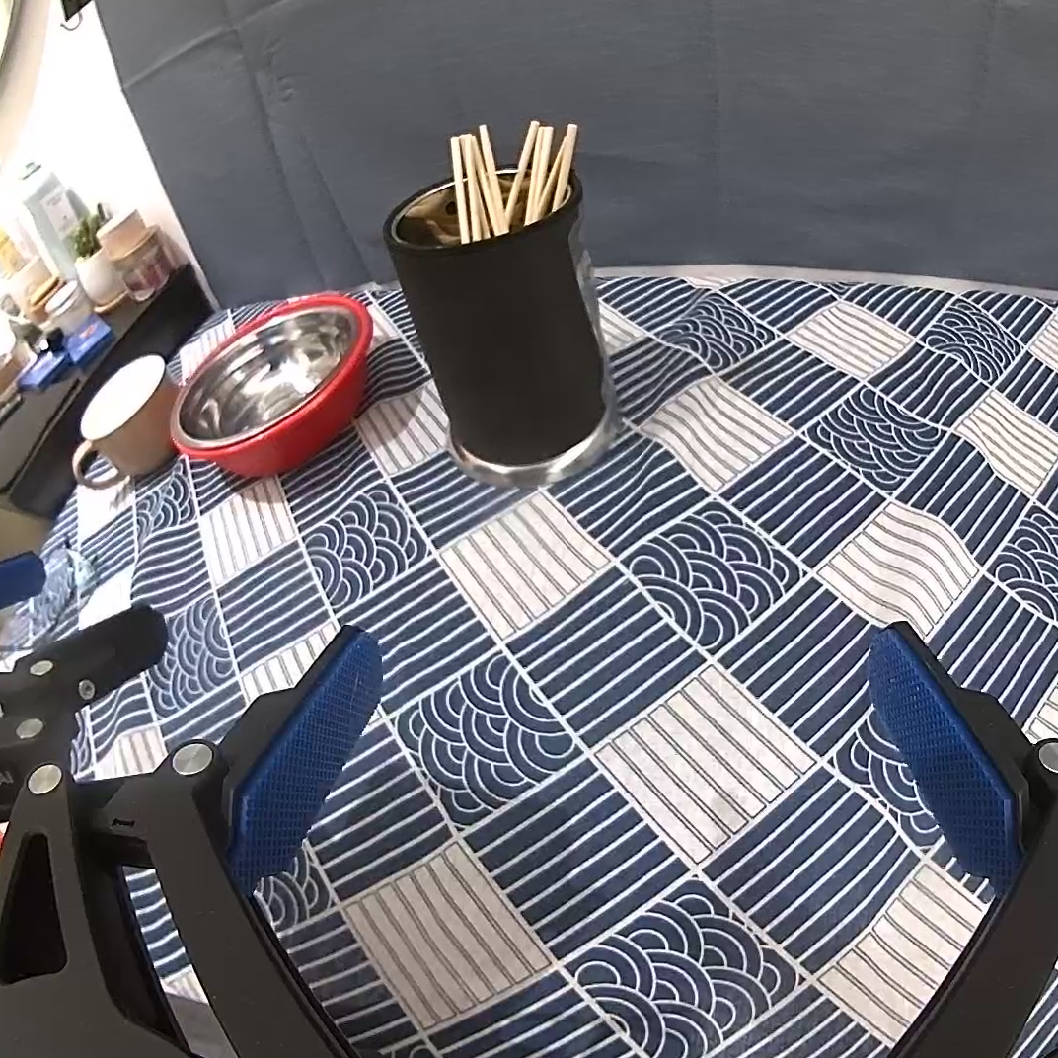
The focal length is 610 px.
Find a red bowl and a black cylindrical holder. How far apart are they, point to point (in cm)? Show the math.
Red bowl: at (292, 438), depth ≈ 35.6 cm
Black cylindrical holder: at (500, 309), depth ≈ 28.7 cm
Gap in the image plane ≈ 16.5 cm
Depth gap = 35.6 − 28.7 = 6.9 cm
Straight-line distance = √(gap in the image plane² + depth gap²) = √(16.5² + 6.9²) = 17.9 cm
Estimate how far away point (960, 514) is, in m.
0.317
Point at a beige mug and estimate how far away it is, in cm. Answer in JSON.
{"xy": [122, 420], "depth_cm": 36.8}
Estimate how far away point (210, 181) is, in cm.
46.9
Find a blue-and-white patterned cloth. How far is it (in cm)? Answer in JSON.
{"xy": [627, 825], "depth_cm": 23.2}
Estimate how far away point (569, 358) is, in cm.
32.7
